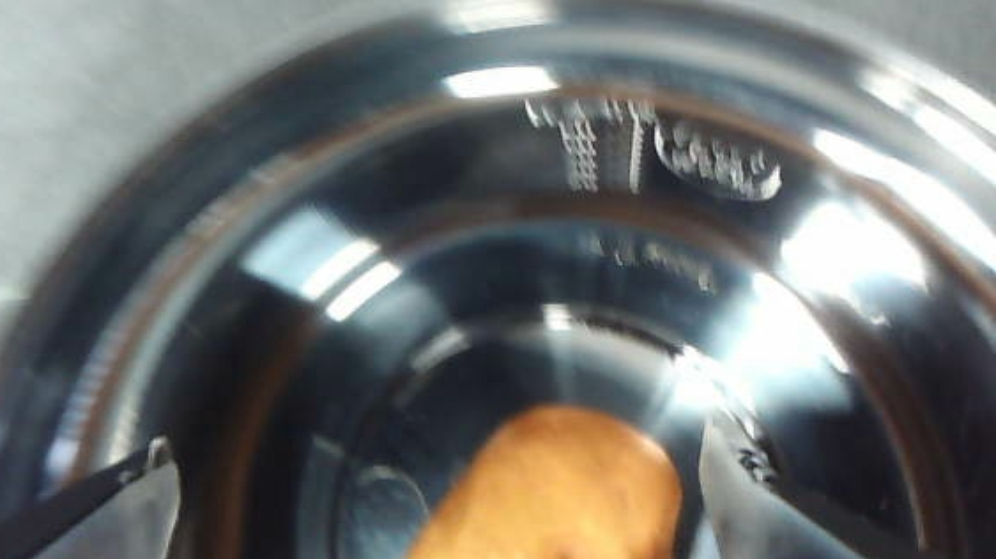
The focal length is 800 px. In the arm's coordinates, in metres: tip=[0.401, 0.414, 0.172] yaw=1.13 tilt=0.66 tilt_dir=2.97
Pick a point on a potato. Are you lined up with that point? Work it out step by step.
Potato: at (545, 551)
Where the gripper would land if lowered vertically: (485, 478)
Gap right in the picture ≈ 0.014 m
Gap up in the picture ≈ -0.016 m
Picture right, in the arm's axes = (cos(yaw), sin(yaw)) = (cos(1.13), sin(1.13)) = (0.427, 0.904)
Picture up, in the arm's axes = (-sin(yaw), cos(yaw)) = (-0.904, 0.427)
Move = gap right × picture right + gap up × picture up = 0.014 × (0.427, 0.904) + (-0.016) × (-0.904, 0.427) = (0.020, 0.006) m
Goal = tip + move = (0.401, 0.414) + (0.020, 0.006) = (0.421, 0.420) m
Distance to move = √(0.020² + 0.006²) = 0.021 m
Lined up (within 0.02 m)? 0.021 ≥ 0.02, so no
